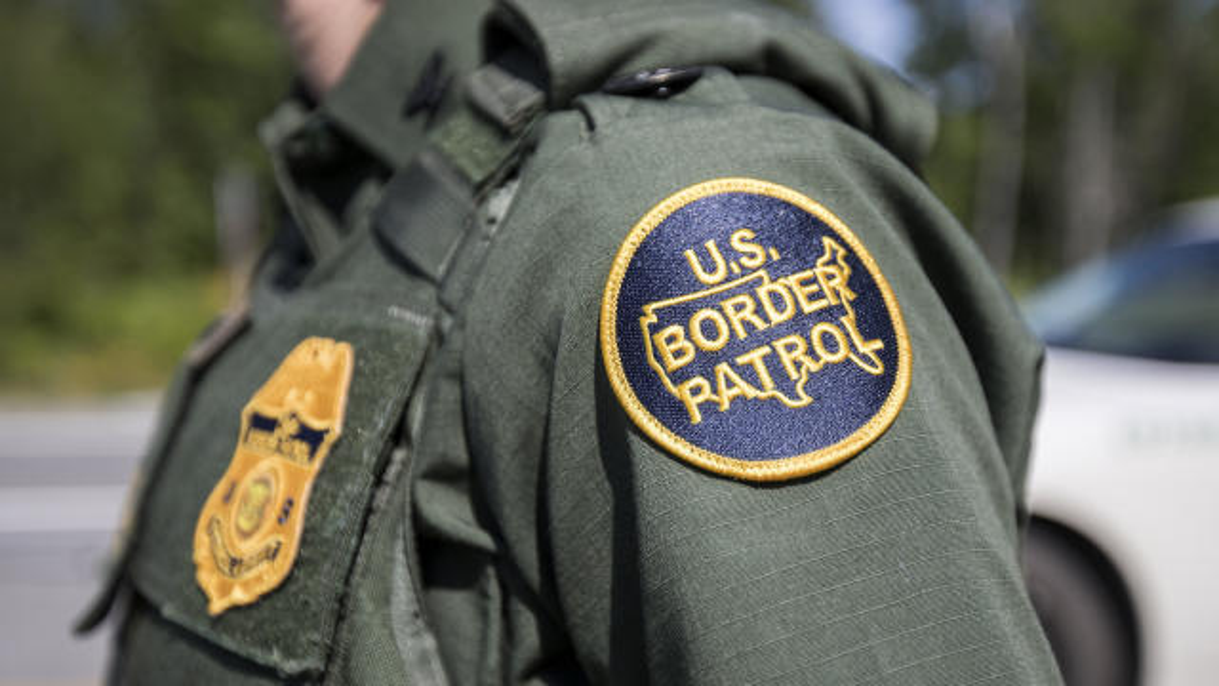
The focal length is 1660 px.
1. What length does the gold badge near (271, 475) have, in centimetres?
9.8
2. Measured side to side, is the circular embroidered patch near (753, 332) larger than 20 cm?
No
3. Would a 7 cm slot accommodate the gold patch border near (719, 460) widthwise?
No
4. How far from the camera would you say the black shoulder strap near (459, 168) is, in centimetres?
53.7
